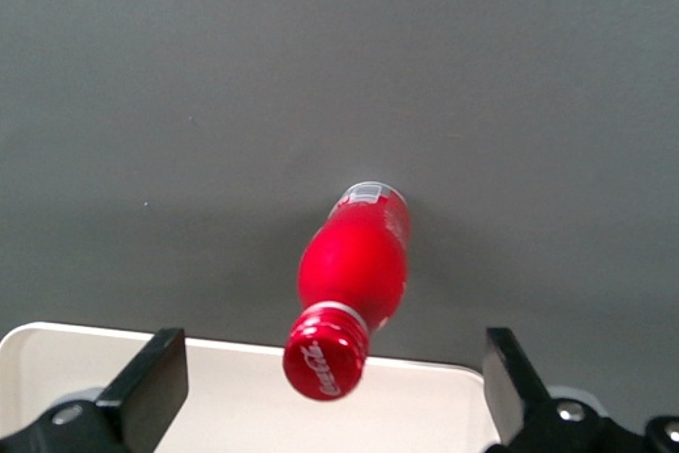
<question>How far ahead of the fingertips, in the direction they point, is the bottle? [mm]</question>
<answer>The bottle is 54 mm ahead.</answer>
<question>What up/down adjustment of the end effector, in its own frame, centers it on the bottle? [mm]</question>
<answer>About 1 mm up.</answer>
